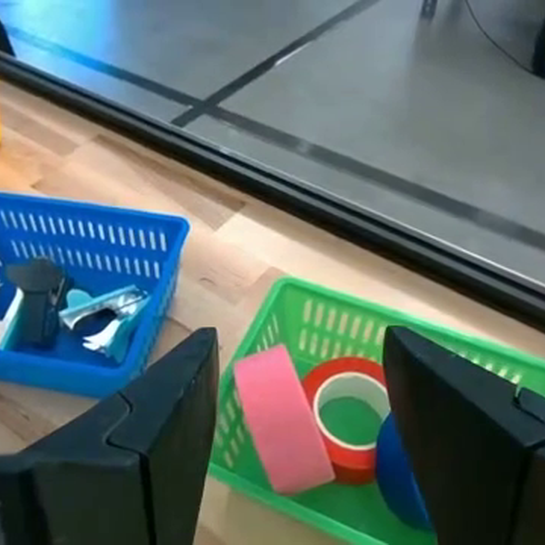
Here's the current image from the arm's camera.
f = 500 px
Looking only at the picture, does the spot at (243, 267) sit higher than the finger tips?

yes

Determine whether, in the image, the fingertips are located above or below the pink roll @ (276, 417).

above

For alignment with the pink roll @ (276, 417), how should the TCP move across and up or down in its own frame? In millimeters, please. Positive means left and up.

[6, -64]

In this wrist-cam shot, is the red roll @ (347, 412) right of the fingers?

yes

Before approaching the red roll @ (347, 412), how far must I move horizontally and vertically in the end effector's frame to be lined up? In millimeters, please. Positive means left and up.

[-34, -111]

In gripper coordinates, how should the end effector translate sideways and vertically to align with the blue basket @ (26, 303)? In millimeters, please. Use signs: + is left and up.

[154, -67]

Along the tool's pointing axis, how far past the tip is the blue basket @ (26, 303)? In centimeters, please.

17.4

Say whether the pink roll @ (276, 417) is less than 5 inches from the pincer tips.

yes

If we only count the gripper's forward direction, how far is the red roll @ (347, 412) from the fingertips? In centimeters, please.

12.9

